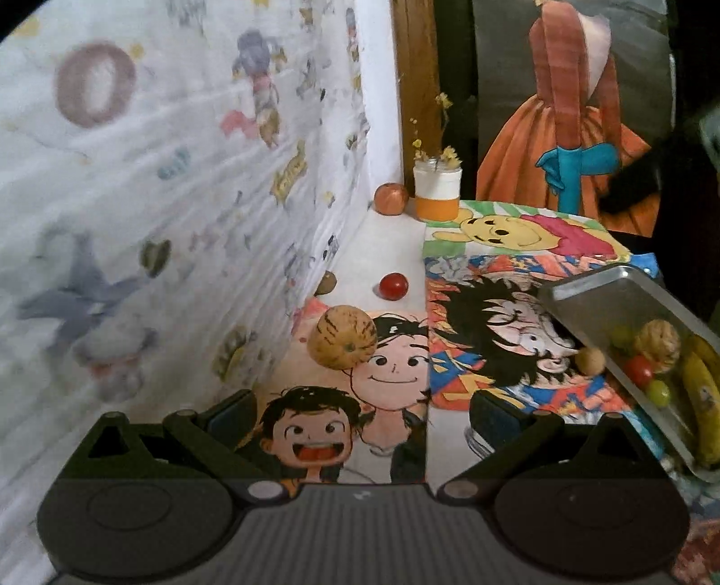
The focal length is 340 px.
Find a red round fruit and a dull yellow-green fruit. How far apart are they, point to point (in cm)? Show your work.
Red round fruit: at (393, 285), depth ~ 35.8 cm
Dull yellow-green fruit: at (588, 360), depth ~ 24.4 cm
Offset across the image ~ 18.0 cm
Depth offset = 35.8 - 24.4 = 11.4 cm
Total distance = sqrt(offset across the image**2 + depth offset**2) = sqrt(18.0**2 + 11.4**2) = 21.3 cm
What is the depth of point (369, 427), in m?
0.234
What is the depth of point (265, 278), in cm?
21.3
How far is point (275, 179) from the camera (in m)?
0.210
